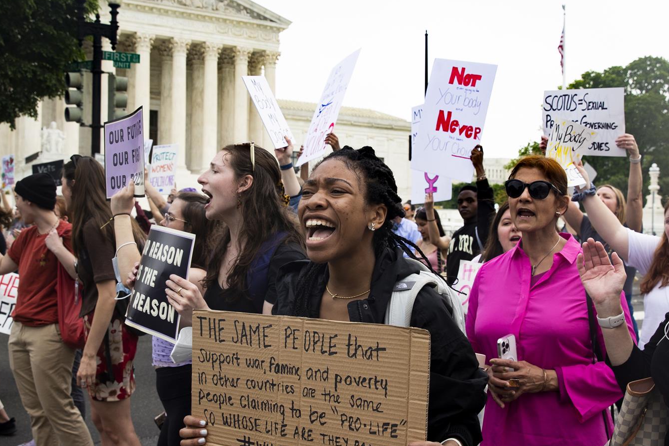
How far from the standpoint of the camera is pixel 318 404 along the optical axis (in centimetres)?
216

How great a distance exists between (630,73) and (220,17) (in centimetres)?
2888

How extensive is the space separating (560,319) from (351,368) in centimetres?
126

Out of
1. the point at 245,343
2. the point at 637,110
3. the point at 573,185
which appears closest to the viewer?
the point at 245,343

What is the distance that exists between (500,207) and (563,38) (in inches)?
114

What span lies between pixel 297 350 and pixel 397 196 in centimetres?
58

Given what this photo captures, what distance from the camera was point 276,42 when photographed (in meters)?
57.6

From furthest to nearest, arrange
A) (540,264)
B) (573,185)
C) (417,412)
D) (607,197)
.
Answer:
(607,197) → (573,185) → (540,264) → (417,412)

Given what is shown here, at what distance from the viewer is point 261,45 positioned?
56947 mm

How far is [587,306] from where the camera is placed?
9.85 ft

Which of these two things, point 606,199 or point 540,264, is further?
point 606,199

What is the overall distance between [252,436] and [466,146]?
429 cm

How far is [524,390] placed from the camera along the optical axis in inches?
115

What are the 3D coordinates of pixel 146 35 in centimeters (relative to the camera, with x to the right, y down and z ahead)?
(-1286, -1285, 5258)

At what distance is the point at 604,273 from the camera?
2.67 metres

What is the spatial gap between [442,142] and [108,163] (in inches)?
115

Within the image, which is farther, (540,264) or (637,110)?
(637,110)

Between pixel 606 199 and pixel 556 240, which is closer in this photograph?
pixel 556 240

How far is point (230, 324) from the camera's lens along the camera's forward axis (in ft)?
7.80

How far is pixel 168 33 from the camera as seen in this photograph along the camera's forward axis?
53.5 meters

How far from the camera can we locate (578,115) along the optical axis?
5910 millimetres

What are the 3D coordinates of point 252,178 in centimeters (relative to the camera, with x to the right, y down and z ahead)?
(-36, -19, 335)

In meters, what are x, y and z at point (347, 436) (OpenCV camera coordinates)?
(0.04, 0.59, 2.09)
